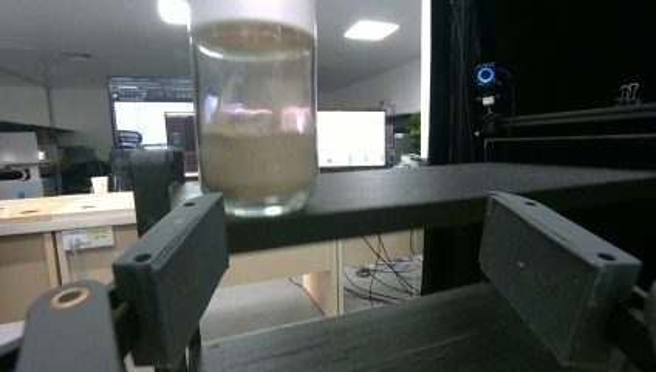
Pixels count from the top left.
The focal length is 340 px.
Please tell me the depth of point (x=382, y=140) as seen from the camera. Use a full sentence.
=> Measured from the camera, point (x=382, y=140) is 2.11 metres away.
In this picture, how far from the camera is point (x=133, y=41)? Use a full sentence.
=> The depth of point (x=133, y=41) is 3.91 metres.
Which one is deeper in the image, point (x=472, y=306) or point (x=481, y=106)? Use a full sentence.
=> Of point (x=481, y=106) and point (x=472, y=306), the camera is farther from point (x=481, y=106).
Check if point (x=398, y=324) is closer to camera than point (x=70, y=157). (yes/no)
=> yes
Give me the range from the camera to point (x=124, y=217). Use a full sentence.
=> From where the picture was taken, point (x=124, y=217) is about 1.19 metres away.
